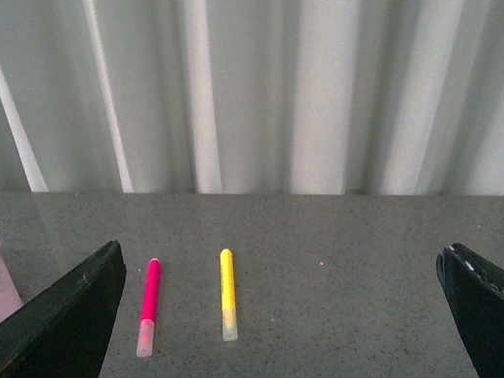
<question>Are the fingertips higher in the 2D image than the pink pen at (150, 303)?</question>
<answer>Yes.</answer>
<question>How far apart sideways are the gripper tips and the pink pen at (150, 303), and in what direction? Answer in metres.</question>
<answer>0.115 metres to the left.</answer>
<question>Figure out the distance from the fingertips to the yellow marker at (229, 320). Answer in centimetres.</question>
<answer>Roughly 34.8 centimetres.</answer>
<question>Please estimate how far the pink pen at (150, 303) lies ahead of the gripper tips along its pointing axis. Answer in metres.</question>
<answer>Roughly 0.224 metres.</answer>
